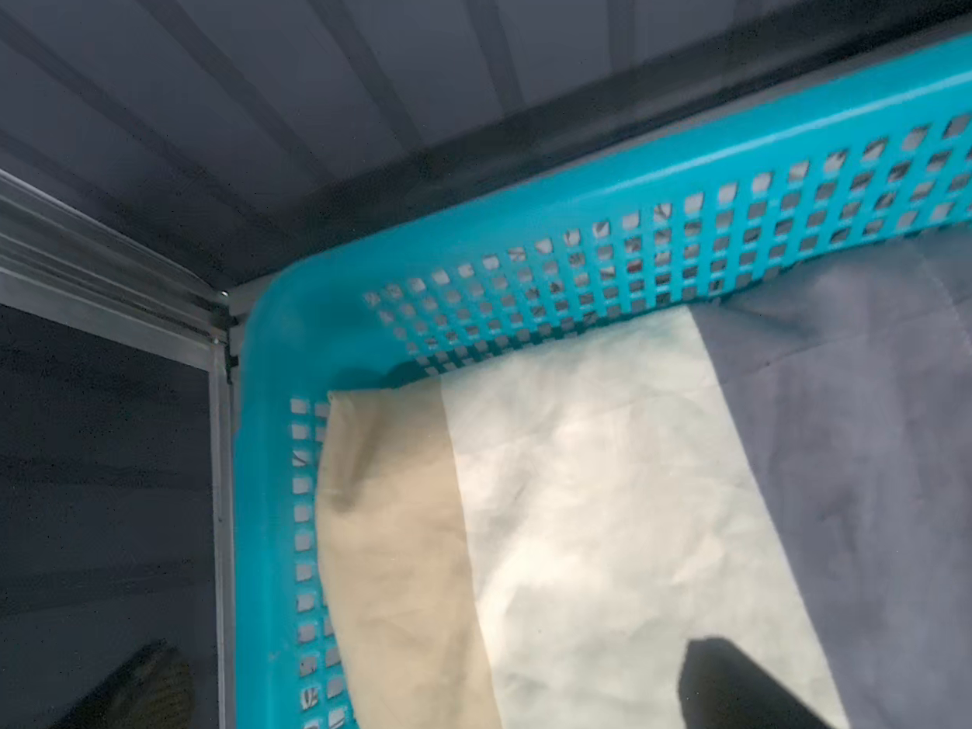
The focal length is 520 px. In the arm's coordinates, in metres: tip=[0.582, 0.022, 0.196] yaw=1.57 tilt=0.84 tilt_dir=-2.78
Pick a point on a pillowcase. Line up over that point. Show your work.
Pillowcase: pixel (556, 518)
Going straight down, the gripper lands at: (543, 599)
Offset right in the image ≈ 0.006 m
Offset up in the image ≈ 0.028 m
Image right, in the arm's axes = (cos(yaw), sin(yaw)) = (cos(1.57), sin(1.57)) = (0.001, 1.000)
Image up, in the arm's axes = (-sin(yaw), cos(yaw)) = (-1.000, 0.001)
Move = offset right × image right + offset up × image up = 0.006 × (0.001, 1.000) + 0.028 × (-1.000, 0.001) = (-0.028, 0.006) m
Goal = tip + move = (0.582, 0.022) + (-0.028, 0.006) = (0.554, 0.028) m
Distance to move = √((-0.028)² + 0.006²) = 0.029 m
Lined up to begin with (within 0.02 m)? 0.029 ≥ 0.02, so no
